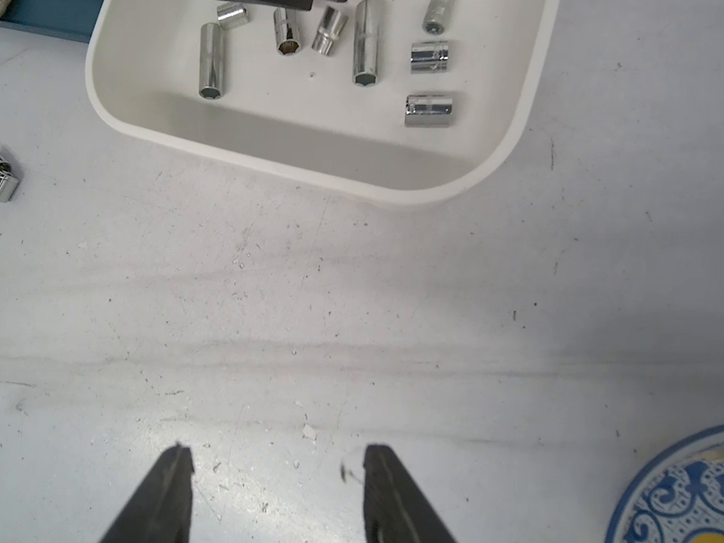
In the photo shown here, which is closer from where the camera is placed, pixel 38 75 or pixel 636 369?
pixel 636 369

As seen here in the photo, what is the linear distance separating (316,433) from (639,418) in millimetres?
160

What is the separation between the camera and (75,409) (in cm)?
25.8

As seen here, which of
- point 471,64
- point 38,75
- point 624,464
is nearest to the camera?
point 624,464

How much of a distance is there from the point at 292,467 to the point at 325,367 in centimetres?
5.6

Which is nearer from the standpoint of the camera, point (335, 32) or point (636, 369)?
point (636, 369)

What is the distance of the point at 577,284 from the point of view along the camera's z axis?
0.245 metres

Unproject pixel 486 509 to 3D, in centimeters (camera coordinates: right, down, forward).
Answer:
(5.9, 11.1, 23.6)

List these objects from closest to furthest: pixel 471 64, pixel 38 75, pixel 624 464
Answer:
pixel 624 464 → pixel 471 64 → pixel 38 75

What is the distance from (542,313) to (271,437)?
16.4cm

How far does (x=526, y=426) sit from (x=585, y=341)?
0.166 ft

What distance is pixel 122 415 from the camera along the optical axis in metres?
0.255

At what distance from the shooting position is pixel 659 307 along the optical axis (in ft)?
0.790

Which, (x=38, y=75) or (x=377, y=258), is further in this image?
(x=38, y=75)

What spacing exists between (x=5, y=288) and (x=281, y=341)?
227 millimetres

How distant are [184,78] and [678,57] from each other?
0.302m

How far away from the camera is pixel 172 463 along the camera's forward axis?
0.083 metres

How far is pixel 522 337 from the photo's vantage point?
244mm

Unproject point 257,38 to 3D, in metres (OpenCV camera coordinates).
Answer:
(-0.076, -0.157, 0.276)

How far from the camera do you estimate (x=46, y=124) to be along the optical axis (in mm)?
287

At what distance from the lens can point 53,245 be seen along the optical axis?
27.3cm

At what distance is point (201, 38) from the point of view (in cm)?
26.7

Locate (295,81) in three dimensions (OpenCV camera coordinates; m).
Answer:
(-0.046, -0.121, 0.269)
